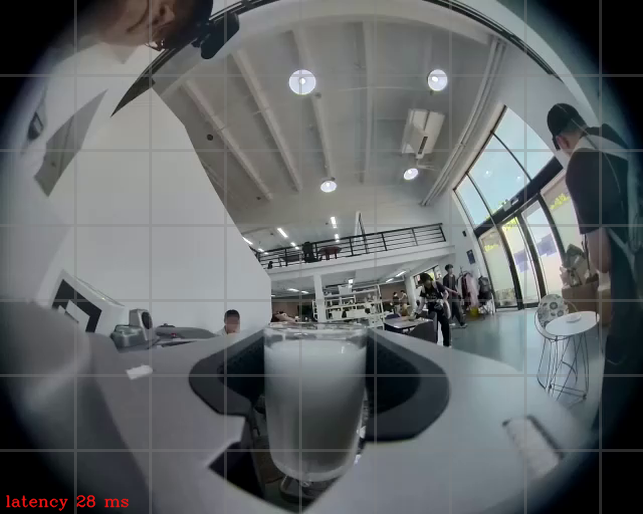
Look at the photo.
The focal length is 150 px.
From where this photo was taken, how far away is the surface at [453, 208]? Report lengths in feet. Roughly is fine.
13
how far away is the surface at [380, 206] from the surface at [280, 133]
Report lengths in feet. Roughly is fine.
14
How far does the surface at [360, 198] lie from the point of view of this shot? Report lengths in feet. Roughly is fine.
19
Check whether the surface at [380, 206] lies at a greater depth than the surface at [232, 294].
Yes.
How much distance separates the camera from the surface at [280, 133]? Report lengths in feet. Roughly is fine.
12
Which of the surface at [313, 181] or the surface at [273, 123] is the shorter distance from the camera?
surface at [273, 123]
